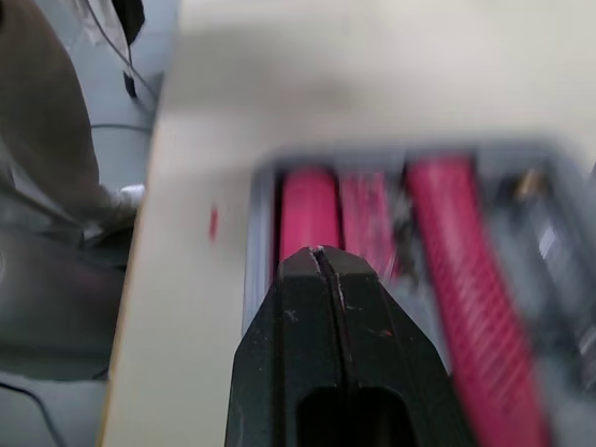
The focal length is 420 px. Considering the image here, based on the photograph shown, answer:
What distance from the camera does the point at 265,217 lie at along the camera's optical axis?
6.07 inches

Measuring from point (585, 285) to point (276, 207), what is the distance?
104 millimetres

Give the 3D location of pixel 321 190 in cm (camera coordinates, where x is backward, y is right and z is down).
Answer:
(-15.6, 0.9, -1.2)

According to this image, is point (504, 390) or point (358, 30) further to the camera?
point (358, 30)

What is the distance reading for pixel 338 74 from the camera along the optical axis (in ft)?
0.720

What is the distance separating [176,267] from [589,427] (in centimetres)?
13.9

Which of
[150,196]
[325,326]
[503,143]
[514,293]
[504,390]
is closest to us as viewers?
[325,326]

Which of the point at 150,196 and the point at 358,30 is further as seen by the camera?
the point at 358,30

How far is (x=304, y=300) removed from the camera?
69mm

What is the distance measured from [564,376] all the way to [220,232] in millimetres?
124

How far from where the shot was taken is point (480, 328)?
12.2 cm

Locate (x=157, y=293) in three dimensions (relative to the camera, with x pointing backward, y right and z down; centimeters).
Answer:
(-15.7, -5.4, 2.7)

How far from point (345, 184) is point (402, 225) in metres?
0.026

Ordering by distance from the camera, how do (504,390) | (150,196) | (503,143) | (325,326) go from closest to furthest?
1. (325,326)
2. (504,390)
3. (503,143)
4. (150,196)

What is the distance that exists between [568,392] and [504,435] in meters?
0.025

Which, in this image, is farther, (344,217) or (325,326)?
(344,217)

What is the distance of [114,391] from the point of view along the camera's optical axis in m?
0.139

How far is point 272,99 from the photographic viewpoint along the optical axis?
214 millimetres

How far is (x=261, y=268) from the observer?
0.142 metres

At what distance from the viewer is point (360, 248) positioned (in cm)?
14.3

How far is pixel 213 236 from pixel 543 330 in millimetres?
119

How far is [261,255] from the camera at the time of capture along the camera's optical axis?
5.70 inches

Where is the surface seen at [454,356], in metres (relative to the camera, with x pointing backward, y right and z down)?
(-0.121, 0.045, 0.038)
